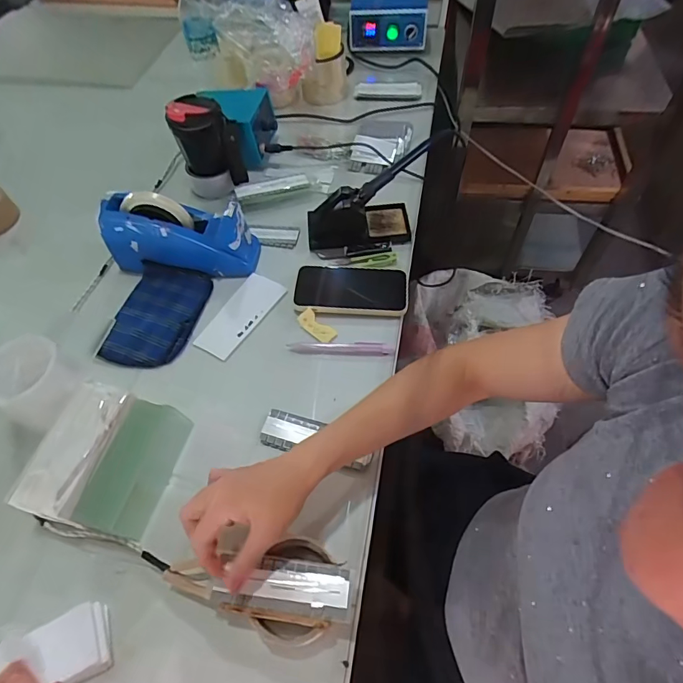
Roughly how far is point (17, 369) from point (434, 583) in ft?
2.392

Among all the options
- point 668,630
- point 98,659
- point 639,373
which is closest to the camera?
point 668,630

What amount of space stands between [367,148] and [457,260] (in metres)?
0.850

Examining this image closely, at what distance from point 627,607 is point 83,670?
17.70 inches

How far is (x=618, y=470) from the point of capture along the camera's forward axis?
267mm

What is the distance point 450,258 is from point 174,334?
46.28 inches

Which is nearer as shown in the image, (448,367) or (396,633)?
(448,367)

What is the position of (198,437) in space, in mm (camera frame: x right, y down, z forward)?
(-173, 116, 535)

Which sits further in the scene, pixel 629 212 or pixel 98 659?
pixel 629 212

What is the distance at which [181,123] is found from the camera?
0.665 meters

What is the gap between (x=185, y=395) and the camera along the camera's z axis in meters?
0.563

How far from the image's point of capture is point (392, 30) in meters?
0.940

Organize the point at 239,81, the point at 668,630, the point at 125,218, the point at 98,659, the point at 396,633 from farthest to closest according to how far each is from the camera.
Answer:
1. the point at 239,81
2. the point at 396,633
3. the point at 125,218
4. the point at 98,659
5. the point at 668,630

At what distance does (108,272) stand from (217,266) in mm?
182

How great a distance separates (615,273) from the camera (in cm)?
156.8

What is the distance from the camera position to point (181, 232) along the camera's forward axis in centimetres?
63.3

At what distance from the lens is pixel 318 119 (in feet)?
2.973

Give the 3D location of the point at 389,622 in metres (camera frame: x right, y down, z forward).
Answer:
(0.081, 0.479, 0.756)

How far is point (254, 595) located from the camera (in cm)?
41.0

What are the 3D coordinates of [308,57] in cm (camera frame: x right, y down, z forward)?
(-6.1, -52.1, 81.4)

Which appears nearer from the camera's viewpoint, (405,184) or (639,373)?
(639,373)

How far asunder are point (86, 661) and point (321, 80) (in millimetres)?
981

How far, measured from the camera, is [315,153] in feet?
2.701
